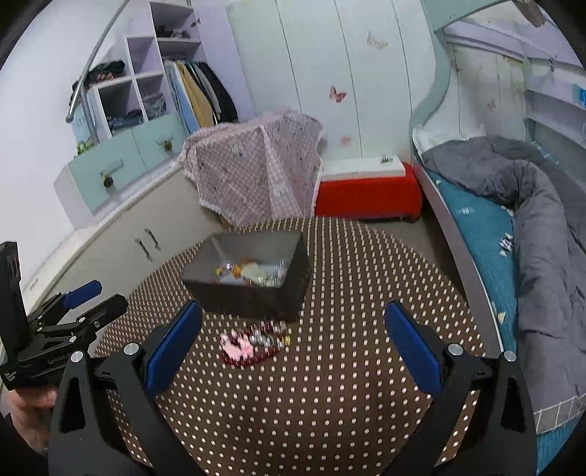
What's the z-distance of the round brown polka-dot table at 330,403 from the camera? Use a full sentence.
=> The camera is separated from the round brown polka-dot table at 330,403 by 6.5 inches.
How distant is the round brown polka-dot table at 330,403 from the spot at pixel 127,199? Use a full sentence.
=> From the spot at pixel 127,199 to the round brown polka-dot table at 330,403 it is 40.6 inches.
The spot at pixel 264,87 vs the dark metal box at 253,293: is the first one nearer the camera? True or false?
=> False.
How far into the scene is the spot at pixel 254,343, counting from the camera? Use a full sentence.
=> The distance between the lens and the spot at pixel 254,343 is 9.3 inches.
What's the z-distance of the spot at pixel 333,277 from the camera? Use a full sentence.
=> The scene depth at the spot at pixel 333,277 is 11.6 inches.
